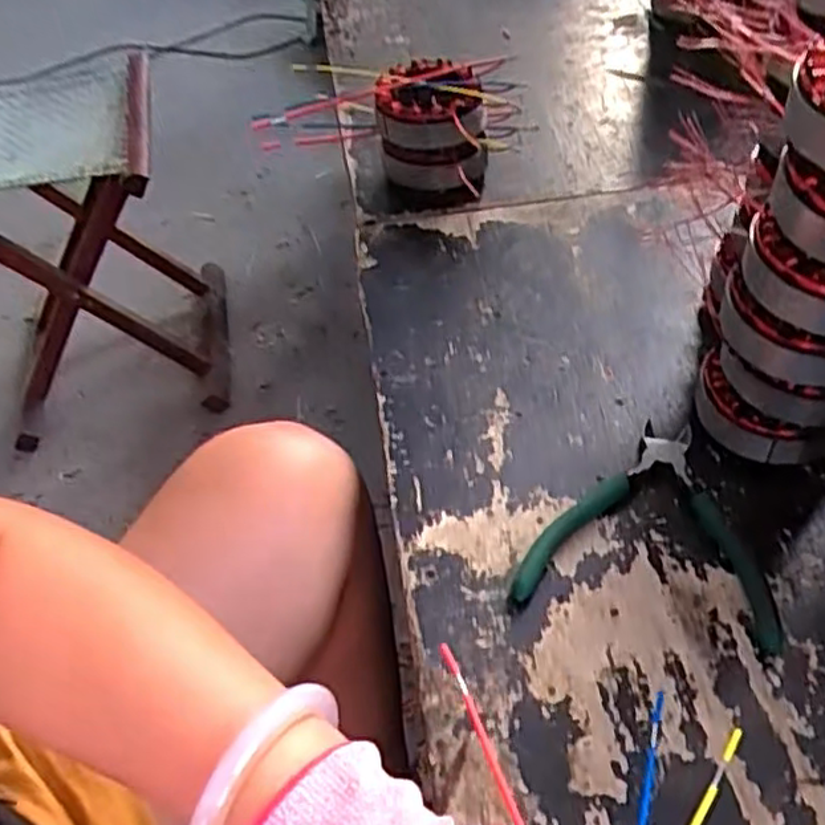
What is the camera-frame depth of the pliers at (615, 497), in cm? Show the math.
Opposite edges: (509, 584), (783, 631)
Actual size across the line of sight ≈ 15.4 cm
Size in pixels = √((783 - 509)² + (631 - 584)²) = 278 px
Focal length ≈ 820 px
Distance = focal length × actual size / size in pixels = 820 × 15.4 / 278 = 45.4 cm
